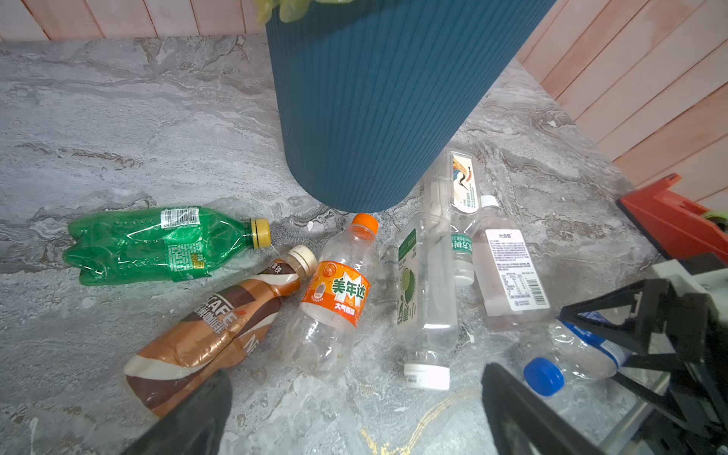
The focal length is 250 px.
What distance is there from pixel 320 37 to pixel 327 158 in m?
0.105

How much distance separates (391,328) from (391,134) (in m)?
0.187

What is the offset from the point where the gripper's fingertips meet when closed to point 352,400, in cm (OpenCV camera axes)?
(-0.4, 9.7, 15.0)

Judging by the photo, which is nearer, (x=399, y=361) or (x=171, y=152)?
(x=399, y=361)

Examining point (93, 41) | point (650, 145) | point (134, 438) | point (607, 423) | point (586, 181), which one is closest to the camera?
point (134, 438)

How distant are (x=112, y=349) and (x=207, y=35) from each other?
1.598ft

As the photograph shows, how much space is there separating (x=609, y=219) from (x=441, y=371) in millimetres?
440

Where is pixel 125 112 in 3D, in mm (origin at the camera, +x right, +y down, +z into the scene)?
(-298, -148, 328)

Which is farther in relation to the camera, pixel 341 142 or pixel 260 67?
pixel 260 67

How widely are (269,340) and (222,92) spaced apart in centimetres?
33.8

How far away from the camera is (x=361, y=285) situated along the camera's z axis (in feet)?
0.779

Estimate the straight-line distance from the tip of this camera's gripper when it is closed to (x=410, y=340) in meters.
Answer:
0.156

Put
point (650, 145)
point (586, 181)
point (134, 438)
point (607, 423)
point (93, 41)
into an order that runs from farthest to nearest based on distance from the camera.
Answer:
point (650, 145)
point (586, 181)
point (93, 41)
point (607, 423)
point (134, 438)

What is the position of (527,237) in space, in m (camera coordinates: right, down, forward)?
(0.254, 0.003, 0.378)

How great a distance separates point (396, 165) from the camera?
0.256 metres

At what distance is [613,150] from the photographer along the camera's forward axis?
55.8cm

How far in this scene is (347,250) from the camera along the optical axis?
0.247 metres

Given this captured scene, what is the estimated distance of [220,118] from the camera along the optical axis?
1.167 ft

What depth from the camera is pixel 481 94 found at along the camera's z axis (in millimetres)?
220

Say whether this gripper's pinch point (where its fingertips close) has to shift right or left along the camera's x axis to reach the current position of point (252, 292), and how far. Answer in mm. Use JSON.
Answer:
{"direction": "left", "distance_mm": 89}

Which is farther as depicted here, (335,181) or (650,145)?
(650,145)

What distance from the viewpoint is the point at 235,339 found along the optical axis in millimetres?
201

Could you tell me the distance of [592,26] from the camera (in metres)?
0.535

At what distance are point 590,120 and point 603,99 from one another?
0.134 ft

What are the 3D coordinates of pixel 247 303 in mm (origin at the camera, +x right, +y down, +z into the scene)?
(-91, 53, 213)

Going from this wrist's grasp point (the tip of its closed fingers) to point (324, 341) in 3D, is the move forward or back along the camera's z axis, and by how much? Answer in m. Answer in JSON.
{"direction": "forward", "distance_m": 0.113}

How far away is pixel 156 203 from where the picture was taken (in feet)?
0.941
